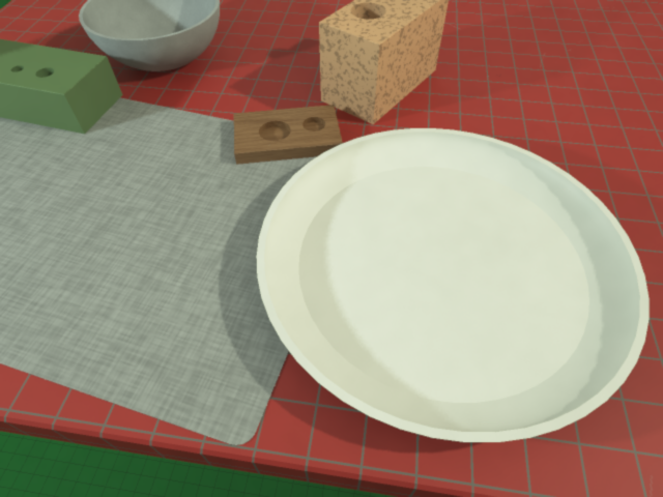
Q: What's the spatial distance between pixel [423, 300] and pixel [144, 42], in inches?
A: 12.4
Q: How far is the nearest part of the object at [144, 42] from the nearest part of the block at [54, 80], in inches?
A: 0.4
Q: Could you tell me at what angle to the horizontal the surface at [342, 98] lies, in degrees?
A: 90
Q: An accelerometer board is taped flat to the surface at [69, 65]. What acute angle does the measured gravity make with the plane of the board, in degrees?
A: 90
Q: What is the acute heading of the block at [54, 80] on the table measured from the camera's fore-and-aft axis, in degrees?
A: 73
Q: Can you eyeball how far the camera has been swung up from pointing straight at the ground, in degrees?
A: 38
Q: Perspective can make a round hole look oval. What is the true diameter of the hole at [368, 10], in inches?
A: 1.1
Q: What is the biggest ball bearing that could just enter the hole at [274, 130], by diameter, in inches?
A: 1.0
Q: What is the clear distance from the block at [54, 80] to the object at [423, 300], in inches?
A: 7.6
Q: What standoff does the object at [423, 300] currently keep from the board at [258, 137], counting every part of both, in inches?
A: 0.6
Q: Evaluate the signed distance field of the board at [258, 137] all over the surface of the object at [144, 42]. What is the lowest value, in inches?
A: 3.3
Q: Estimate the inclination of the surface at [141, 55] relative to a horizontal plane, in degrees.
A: 69
